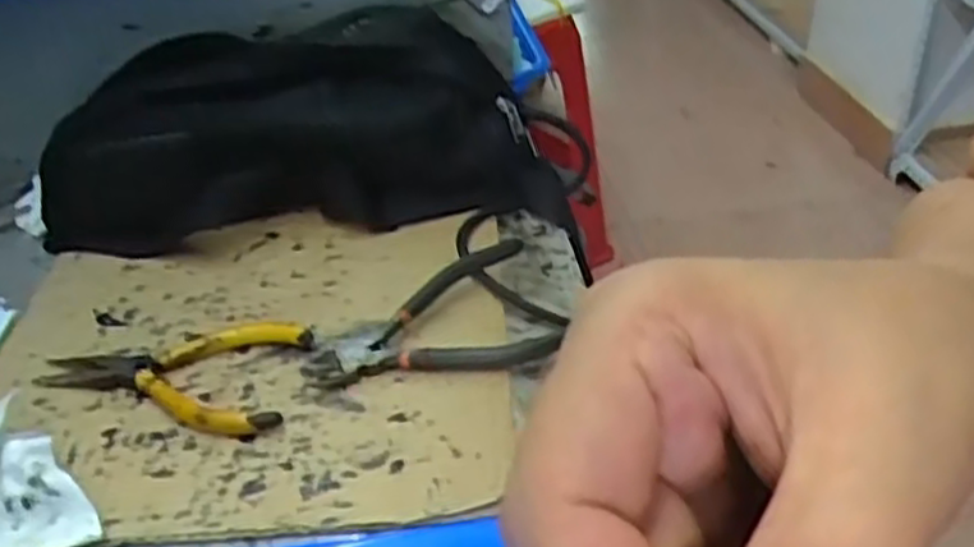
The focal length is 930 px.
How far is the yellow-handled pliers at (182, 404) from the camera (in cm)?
43.7
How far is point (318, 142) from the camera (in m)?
0.489
